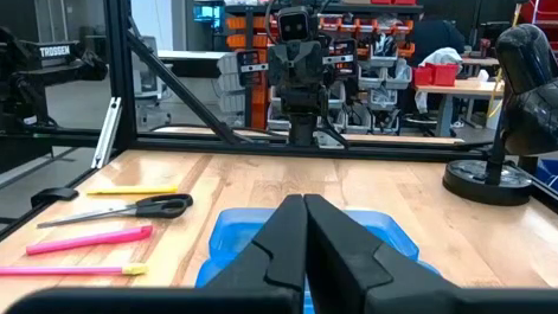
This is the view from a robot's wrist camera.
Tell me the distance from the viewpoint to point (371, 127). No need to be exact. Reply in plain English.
Depth: 2257 millimeters.
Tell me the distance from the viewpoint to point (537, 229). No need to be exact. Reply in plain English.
Around 503 millimeters.
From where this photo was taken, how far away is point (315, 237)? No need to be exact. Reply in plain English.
Close to 85 millimeters.
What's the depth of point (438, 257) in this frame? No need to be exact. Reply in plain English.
436 millimeters.
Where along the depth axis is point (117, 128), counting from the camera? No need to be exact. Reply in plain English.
It's roughly 726 millimeters from the lens.
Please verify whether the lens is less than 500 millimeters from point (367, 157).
No
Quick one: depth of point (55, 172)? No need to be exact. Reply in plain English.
Somewhere near 2690 millimeters.
